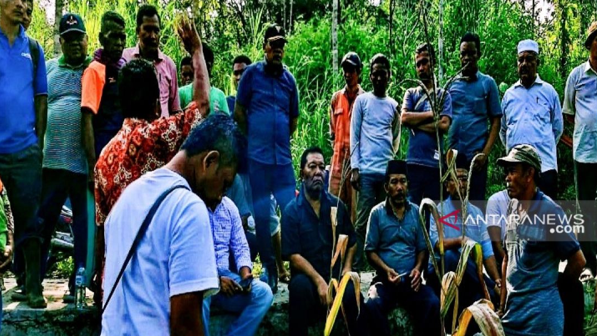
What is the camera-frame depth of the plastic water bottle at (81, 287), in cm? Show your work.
Edge pixels: (81, 267), (81, 308)
Actual size parallel to the image plane ~ 27.1 cm
Size in pixels = 308 - 267 = 41 px
Focal length ~ 680 px
Distance from the camera = focal length * actual size / size in pixels = 680 * 27.1 / 41 = 449.5 cm
